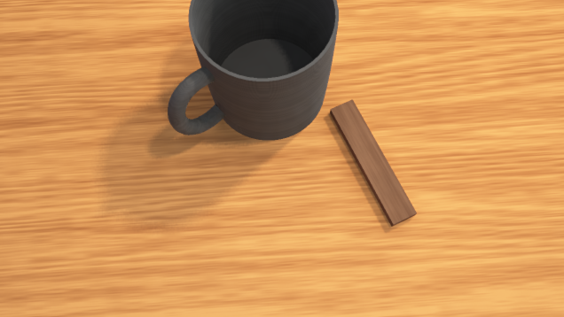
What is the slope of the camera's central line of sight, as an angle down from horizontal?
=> 72 degrees
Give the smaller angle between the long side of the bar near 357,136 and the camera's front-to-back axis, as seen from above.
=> 23 degrees
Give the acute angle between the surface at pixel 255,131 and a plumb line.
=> 2 degrees
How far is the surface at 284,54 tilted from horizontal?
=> 0 degrees
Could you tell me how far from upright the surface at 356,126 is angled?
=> 90 degrees
